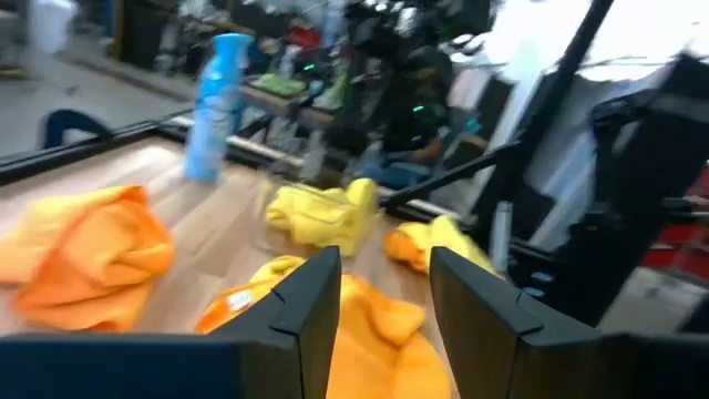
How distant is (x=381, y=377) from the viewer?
1.008 feet

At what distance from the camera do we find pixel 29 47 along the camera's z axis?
3.87 metres

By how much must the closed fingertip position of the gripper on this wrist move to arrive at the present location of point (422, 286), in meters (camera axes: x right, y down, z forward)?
(0.089, 0.108, 0.436)

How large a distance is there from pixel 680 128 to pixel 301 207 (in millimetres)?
811

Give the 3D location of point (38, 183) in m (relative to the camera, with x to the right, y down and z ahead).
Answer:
(-0.395, -0.024, 0.439)

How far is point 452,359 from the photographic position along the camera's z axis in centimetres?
8.9

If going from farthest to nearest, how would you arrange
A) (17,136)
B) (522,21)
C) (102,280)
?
1. (522,21)
2. (17,136)
3. (102,280)

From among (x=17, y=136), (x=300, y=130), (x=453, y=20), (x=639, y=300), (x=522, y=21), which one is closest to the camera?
(x=453, y=20)

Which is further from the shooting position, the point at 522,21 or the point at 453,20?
the point at 522,21

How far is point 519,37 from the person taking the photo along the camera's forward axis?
12.579 ft

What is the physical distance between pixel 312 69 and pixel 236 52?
1416 millimetres

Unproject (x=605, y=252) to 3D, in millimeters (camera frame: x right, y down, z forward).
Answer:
(580, 116, 830)

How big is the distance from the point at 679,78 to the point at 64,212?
1.08 meters

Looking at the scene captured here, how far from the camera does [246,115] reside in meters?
1.86

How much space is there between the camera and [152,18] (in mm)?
4464

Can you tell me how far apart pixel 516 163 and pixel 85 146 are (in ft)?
2.57

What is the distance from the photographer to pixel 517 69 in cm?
398.1

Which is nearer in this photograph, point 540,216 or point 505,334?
point 505,334

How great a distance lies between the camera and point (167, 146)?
2.292 feet

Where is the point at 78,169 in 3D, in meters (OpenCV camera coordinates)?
(-0.397, -0.048, 0.506)

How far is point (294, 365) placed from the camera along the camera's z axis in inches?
2.09

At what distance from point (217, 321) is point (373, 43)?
399 millimetres

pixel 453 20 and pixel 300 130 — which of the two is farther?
pixel 300 130

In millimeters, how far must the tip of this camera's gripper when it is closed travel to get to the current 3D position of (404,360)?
280

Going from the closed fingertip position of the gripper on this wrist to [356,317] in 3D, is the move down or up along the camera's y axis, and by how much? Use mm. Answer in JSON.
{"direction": "down", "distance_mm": 88}

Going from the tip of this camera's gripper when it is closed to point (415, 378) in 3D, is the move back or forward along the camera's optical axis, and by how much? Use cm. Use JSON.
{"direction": "forward", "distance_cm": 21.9}

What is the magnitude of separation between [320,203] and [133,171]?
0.991 feet
